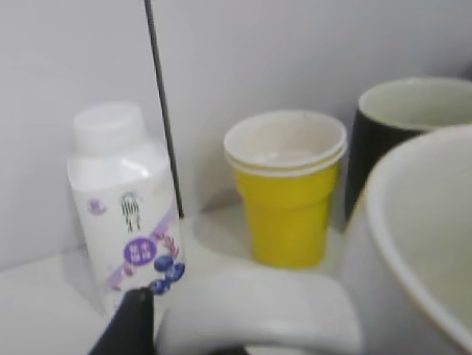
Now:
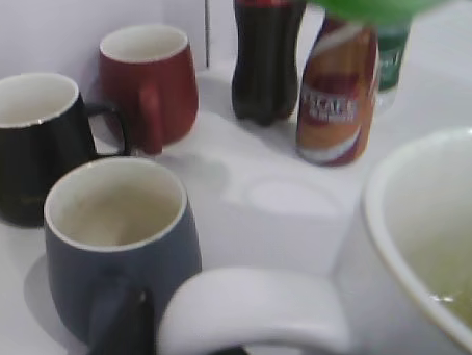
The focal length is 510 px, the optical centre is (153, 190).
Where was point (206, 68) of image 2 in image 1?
out of view
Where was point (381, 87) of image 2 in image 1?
out of view
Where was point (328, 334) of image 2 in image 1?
moved
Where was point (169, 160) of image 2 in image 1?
out of view
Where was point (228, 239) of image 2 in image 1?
out of view
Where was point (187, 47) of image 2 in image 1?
out of view
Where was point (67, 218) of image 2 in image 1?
out of view
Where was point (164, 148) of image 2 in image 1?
out of view
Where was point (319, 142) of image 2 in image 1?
out of view
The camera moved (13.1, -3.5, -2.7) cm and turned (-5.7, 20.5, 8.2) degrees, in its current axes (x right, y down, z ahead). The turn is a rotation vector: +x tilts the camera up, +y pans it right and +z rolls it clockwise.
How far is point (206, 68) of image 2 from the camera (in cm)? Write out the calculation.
In image 1: out of view, so can't triangulate
Depth by eye: about 58.4 cm
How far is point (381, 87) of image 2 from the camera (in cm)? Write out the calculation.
In image 1: out of view, so can't triangulate
Depth by eye: about 45.7 cm
